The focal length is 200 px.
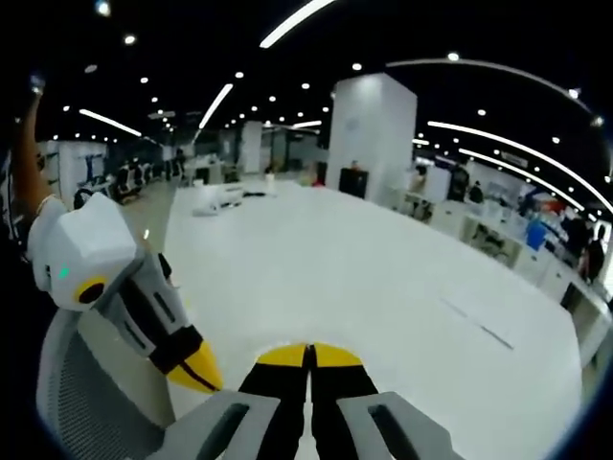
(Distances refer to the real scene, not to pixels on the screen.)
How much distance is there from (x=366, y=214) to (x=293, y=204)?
37.8 centimetres

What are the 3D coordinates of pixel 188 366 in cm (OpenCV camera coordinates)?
(-10.2, 10.5, 12.6)

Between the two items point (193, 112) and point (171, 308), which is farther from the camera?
point (193, 112)

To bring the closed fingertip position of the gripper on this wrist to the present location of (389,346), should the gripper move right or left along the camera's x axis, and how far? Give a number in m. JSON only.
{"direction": "right", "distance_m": 0.127}

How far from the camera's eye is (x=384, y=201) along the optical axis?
266.6 centimetres

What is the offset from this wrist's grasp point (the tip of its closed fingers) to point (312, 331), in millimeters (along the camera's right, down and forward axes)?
(-3, 94, 192)

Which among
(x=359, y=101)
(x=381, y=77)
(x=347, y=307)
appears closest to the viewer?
(x=347, y=307)

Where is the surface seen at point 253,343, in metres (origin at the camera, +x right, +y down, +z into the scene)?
(-0.086, 0.158, 0.281)

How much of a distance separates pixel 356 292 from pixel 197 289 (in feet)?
1.120

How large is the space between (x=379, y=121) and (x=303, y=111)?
10.567ft

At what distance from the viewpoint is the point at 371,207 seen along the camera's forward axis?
3.816 feet

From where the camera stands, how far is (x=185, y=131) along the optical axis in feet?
12.544

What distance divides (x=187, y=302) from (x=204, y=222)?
442 mm

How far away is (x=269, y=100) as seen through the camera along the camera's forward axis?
389.9cm

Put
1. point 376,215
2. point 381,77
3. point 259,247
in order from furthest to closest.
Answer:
point 381,77 > point 376,215 > point 259,247

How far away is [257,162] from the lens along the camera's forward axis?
16.242ft

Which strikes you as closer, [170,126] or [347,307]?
[347,307]

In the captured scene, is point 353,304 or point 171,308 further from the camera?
point 353,304

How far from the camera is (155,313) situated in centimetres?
12.0

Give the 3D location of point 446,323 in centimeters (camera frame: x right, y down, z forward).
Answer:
(29.9, 17.3, 33.5)

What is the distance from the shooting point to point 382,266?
53.5 cm

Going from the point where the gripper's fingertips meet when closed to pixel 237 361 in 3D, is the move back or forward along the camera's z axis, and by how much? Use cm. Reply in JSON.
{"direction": "forward", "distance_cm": 11.7}

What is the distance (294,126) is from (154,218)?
4.098m

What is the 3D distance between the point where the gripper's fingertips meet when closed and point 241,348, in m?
0.209

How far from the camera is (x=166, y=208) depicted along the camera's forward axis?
2.709 meters

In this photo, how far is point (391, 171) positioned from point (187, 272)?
2.769 m

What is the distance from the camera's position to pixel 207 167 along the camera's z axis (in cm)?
384.1
